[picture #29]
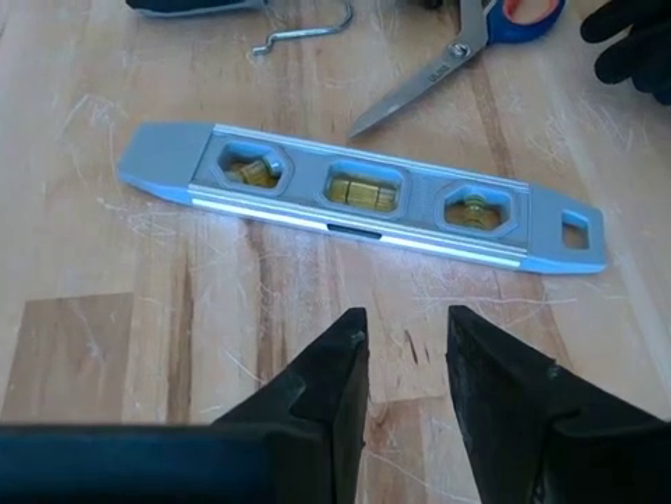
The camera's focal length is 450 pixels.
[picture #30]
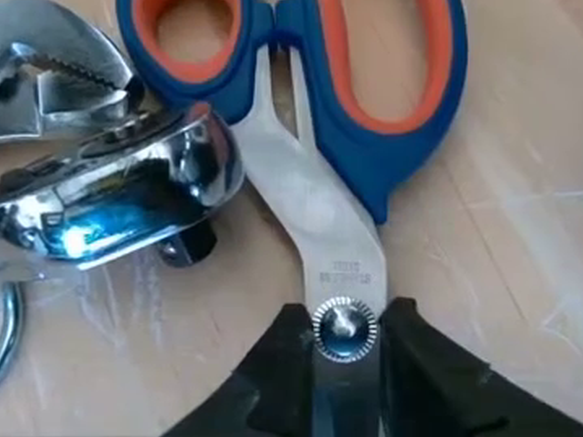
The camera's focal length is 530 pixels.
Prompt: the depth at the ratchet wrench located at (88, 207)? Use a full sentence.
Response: From the lens, the ratchet wrench located at (88, 207) is about 9.2 cm away.

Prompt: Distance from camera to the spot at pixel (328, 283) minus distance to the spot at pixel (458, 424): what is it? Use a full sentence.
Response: The spot at pixel (328, 283) is farther from the camera than the spot at pixel (458, 424) by 4.0 cm.

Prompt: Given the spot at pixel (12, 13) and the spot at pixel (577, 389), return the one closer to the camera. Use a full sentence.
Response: Of the spot at pixel (12, 13) and the spot at pixel (577, 389), the camera is closer to the spot at pixel (577, 389).

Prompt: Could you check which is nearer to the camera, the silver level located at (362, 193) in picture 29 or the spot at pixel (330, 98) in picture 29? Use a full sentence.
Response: Between the silver level located at (362, 193) in picture 29 and the spot at pixel (330, 98) in picture 29, the one more in the foreground is the silver level located at (362, 193) in picture 29.

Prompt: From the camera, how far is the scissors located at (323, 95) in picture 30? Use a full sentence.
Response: The scissors located at (323, 95) in picture 30 sits 11.2 cm from the camera.

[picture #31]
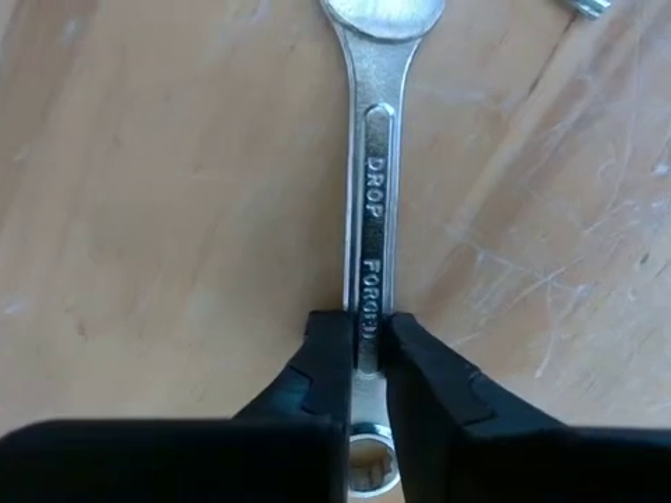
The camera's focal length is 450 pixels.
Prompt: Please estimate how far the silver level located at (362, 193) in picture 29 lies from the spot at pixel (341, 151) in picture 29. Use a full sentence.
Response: The actual distance between the silver level located at (362, 193) in picture 29 and the spot at pixel (341, 151) in picture 29 is close to 2.3 cm.

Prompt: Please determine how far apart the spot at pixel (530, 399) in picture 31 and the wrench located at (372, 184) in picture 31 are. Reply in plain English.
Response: Straight-line distance, the spot at pixel (530, 399) in picture 31 to the wrench located at (372, 184) in picture 31: 6.8 cm.

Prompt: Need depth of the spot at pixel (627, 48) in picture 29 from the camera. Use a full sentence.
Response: The distance between the lens and the spot at pixel (627, 48) in picture 29 is 22.7 cm.

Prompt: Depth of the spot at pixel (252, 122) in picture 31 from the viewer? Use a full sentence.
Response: The estimated depth of the spot at pixel (252, 122) in picture 31 from the camera is 9.5 cm.

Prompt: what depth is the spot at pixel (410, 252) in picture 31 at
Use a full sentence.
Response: The distance from the camera to the spot at pixel (410, 252) in picture 31 comes out to 10.4 cm.

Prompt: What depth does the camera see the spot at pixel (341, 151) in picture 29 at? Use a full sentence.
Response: Looking through the camera, the spot at pixel (341, 151) in picture 29 is about 21.6 cm away.

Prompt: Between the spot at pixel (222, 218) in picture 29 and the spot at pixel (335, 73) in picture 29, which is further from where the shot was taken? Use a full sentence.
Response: Out of the spot at pixel (335, 73) in picture 29 and the spot at pixel (222, 218) in picture 29, the one further from the camera is the spot at pixel (335, 73) in picture 29.

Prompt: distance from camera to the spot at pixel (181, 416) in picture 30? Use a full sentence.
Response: The spot at pixel (181, 416) in picture 30 is at a depth of 10.1 cm.

